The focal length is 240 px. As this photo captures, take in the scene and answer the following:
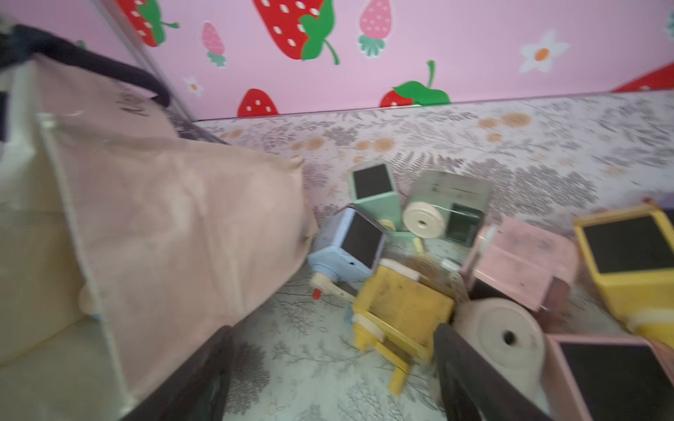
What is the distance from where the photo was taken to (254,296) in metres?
0.20

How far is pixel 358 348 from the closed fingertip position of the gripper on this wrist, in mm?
153

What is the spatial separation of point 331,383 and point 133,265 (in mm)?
203

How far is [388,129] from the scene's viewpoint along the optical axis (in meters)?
0.47

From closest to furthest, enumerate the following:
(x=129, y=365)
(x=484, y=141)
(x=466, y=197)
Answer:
(x=129, y=365) → (x=466, y=197) → (x=484, y=141)

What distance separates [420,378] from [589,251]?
0.17 metres

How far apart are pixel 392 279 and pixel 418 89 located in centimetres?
41.8

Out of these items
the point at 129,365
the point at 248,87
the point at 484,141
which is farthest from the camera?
the point at 248,87

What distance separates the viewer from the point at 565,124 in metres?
0.36

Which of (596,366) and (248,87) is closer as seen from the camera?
(596,366)

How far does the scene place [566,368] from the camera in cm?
14.6

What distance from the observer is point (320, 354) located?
0.833 feet

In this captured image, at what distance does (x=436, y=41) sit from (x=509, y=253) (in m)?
0.39

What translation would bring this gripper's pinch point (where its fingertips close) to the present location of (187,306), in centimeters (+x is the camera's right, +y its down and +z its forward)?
(-9.2, 0.8, 5.3)

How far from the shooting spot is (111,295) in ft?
0.38

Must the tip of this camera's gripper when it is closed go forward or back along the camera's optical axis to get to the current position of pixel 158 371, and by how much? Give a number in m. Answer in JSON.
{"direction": "forward", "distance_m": 0.028}

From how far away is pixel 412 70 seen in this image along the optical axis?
478 millimetres

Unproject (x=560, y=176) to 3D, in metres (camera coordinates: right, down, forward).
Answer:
(0.302, -0.038, 0.312)

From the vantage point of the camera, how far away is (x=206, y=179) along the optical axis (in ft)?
0.63

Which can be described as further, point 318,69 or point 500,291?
point 318,69

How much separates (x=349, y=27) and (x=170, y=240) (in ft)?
1.62

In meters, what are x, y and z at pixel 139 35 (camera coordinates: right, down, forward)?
(-0.534, -0.440, 0.646)

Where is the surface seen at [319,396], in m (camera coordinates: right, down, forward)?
(-0.013, 0.174, 0.231)

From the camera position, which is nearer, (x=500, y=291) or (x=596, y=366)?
(x=596, y=366)

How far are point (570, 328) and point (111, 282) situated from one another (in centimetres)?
34.7

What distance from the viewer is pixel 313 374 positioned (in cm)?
24.4

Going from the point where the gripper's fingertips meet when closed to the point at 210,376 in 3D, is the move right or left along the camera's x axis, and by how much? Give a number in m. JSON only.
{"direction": "left", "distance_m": 0.041}
